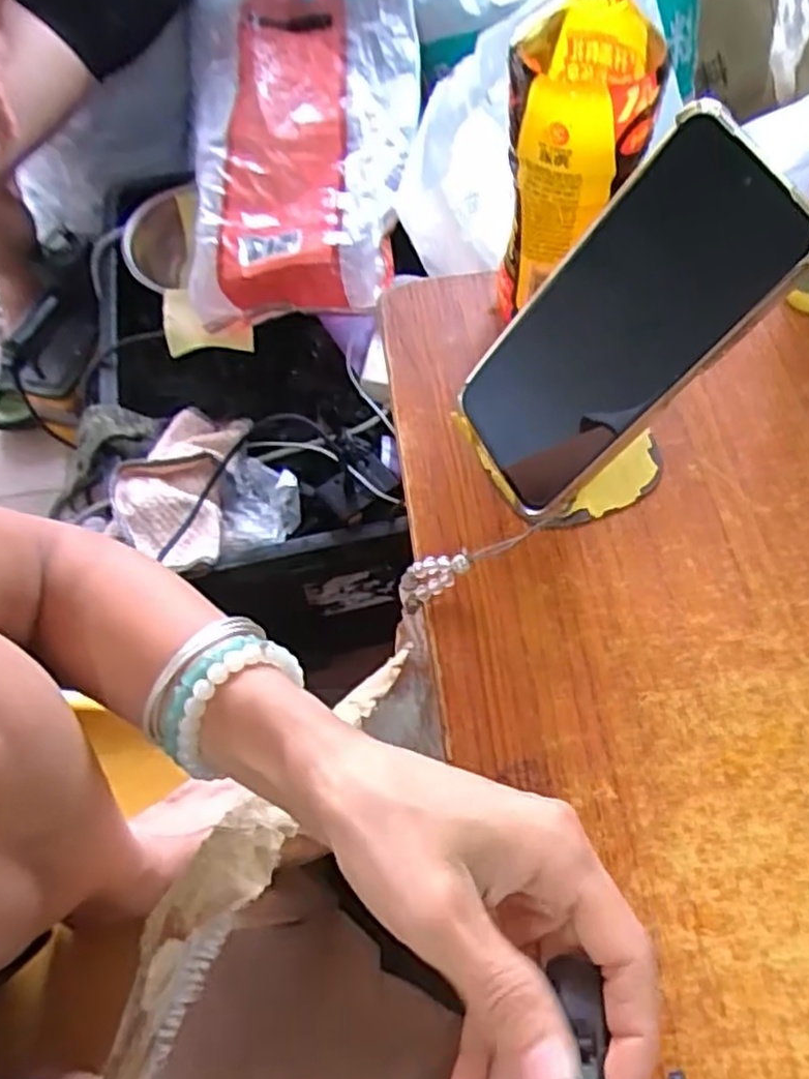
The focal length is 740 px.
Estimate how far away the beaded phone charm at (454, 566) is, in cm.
35.5
